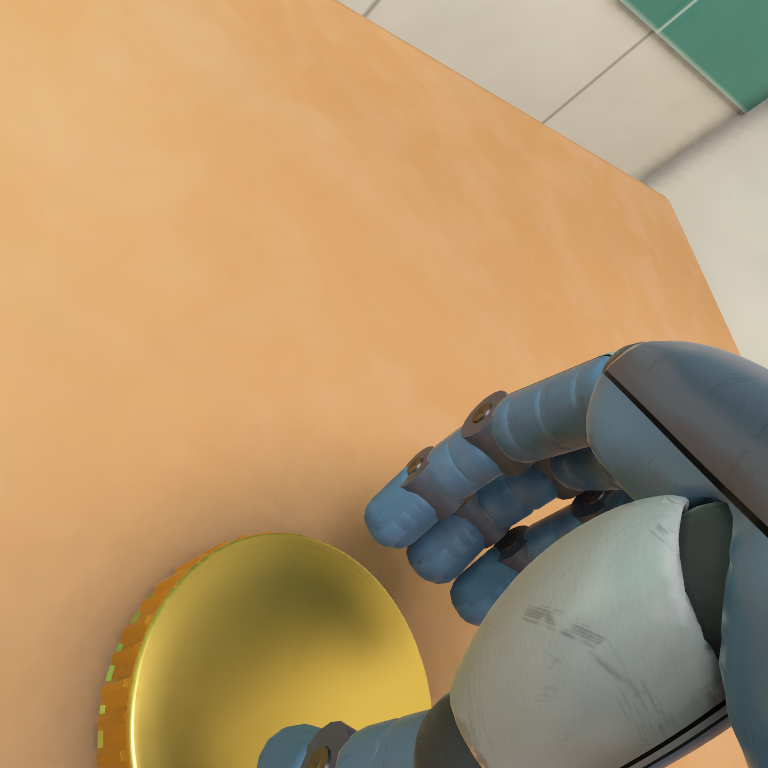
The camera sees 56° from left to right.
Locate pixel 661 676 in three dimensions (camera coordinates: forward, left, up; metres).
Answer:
(0.072, -0.028, -0.029)

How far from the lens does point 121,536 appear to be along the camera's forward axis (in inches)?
6.21

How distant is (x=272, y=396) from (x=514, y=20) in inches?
27.37

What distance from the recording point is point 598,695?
75 mm

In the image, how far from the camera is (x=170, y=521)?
0.167 metres

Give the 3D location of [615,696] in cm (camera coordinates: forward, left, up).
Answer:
(7.4, -2.4, -3.2)

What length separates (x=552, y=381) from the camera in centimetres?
13.5

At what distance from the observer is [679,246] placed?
0.520 meters

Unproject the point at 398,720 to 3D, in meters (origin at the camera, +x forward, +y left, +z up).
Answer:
(0.103, -0.002, -0.047)

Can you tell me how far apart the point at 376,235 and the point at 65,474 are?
0.154 meters

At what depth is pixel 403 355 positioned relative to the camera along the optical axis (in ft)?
0.826

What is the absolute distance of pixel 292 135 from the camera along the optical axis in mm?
265

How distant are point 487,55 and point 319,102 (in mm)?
581

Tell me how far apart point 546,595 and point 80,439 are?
118mm

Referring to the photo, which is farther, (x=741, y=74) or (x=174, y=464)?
(x=741, y=74)

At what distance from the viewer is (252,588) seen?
0.157 meters

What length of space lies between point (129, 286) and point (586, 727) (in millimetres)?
155

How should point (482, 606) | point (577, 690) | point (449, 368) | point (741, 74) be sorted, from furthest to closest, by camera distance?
point (741, 74), point (449, 368), point (482, 606), point (577, 690)

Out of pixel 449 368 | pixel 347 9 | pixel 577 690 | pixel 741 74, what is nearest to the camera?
pixel 577 690

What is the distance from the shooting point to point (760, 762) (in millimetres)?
64

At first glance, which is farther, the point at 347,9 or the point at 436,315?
the point at 347,9

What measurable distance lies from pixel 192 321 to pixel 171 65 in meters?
0.098

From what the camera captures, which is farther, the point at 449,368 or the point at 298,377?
the point at 449,368
